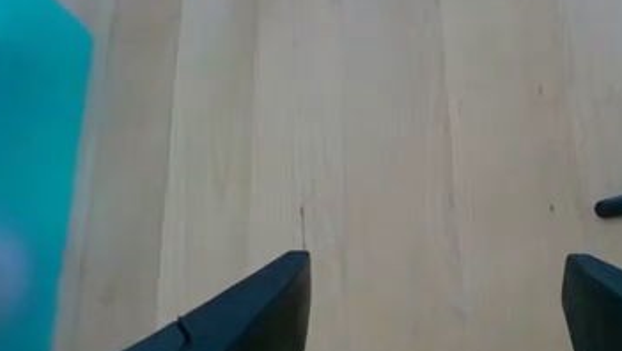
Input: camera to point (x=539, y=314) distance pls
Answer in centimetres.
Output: It's roughly 19.4 cm from the lens.
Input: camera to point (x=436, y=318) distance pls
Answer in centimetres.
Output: It's roughly 21.0 cm from the lens.
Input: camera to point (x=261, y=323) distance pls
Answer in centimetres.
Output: It's roughly 7.8 cm from the lens.
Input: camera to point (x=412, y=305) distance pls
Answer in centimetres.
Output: It's roughly 21.6 cm from the lens.
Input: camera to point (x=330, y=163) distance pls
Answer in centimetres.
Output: It's roughly 24.9 cm from the lens.
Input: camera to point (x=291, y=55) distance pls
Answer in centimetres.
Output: It's roughly 27.5 cm from the lens.
